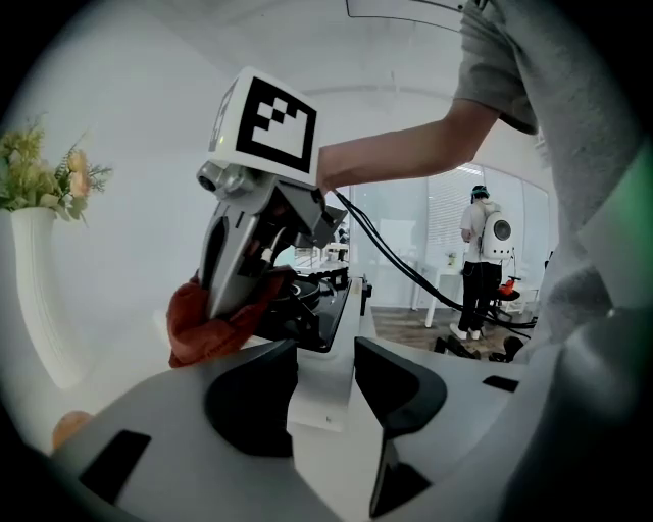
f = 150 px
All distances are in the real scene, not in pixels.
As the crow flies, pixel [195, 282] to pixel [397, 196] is 2.34 m.
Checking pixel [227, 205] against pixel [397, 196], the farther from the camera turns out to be pixel [397, 196].
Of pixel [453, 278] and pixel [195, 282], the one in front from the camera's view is pixel [195, 282].
